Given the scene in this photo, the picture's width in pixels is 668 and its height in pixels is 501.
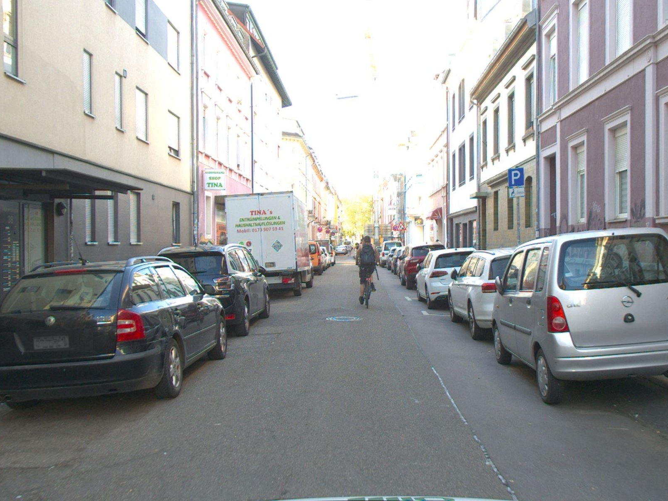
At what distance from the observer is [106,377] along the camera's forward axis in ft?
20.6

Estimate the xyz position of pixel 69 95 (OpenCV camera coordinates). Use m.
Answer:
(-5.72, -3.18, 14.83)

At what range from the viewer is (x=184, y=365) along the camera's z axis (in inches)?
298

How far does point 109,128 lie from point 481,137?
19.0m

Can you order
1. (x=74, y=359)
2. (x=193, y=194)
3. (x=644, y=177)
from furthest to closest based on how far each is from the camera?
(x=193, y=194) → (x=644, y=177) → (x=74, y=359)

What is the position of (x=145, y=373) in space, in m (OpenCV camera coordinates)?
(-1.76, 1.10, 6.41)

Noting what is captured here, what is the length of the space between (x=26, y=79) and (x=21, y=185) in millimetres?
2378

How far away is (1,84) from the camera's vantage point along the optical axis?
12.0 m

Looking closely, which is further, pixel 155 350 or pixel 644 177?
pixel 644 177

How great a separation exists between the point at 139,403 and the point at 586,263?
4.62 m

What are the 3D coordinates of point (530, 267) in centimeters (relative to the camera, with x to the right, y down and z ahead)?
(225, 18, 761)

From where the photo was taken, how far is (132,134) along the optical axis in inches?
746

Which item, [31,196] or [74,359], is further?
[31,196]

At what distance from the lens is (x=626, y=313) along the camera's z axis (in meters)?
6.38

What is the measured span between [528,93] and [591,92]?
6.71 meters

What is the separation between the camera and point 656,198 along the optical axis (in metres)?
12.6

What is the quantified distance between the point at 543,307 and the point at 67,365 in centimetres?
464

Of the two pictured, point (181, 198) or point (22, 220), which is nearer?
point (22, 220)

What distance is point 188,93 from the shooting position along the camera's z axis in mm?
25084

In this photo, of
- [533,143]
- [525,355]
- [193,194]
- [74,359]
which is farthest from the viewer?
[193,194]

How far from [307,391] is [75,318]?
2.39m

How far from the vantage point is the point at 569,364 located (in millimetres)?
6397

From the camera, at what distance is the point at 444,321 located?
1377 cm
